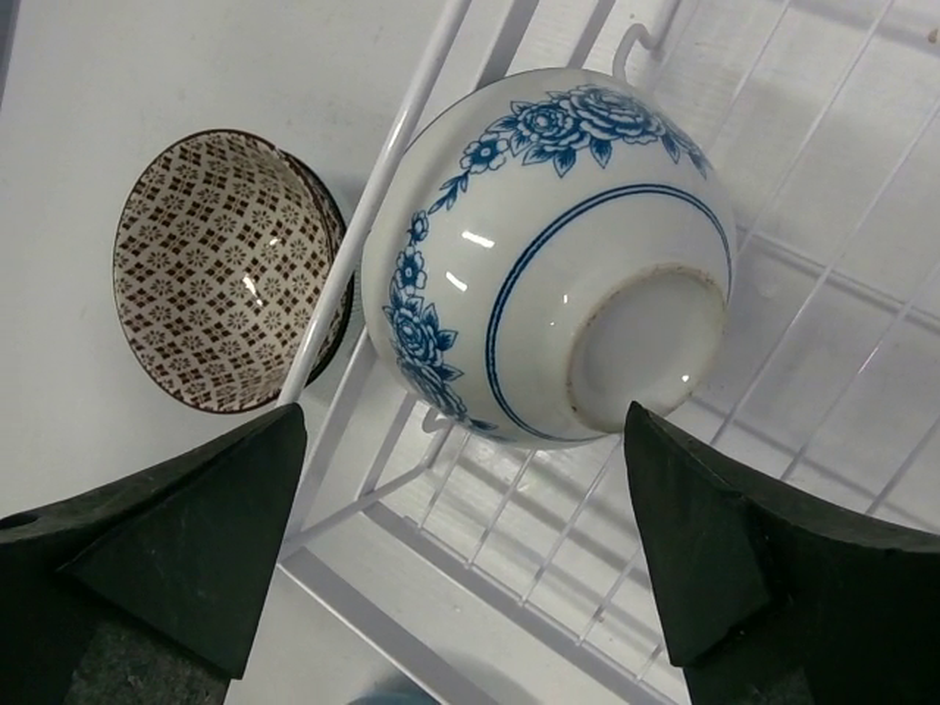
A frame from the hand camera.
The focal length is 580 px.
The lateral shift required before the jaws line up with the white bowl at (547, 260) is 2.0 centimeters right.
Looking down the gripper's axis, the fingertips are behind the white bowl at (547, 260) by 1.9 centimeters.
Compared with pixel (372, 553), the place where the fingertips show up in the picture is higher.
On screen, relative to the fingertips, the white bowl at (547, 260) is higher.
